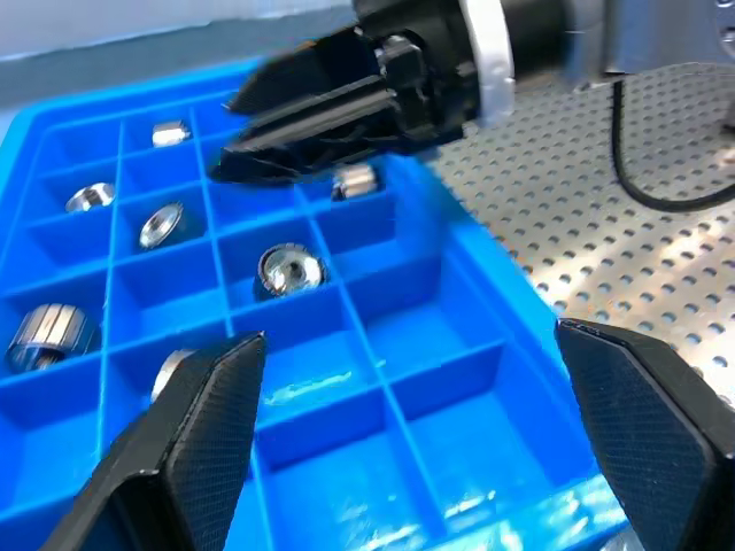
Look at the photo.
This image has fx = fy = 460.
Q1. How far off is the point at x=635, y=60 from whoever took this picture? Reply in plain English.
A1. 15.5 cm, roughly.

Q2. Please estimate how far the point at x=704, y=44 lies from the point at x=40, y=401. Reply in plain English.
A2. approx 27.5 cm

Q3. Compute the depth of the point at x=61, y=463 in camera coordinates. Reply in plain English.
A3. Roughly 18.4 cm from the viewpoint.

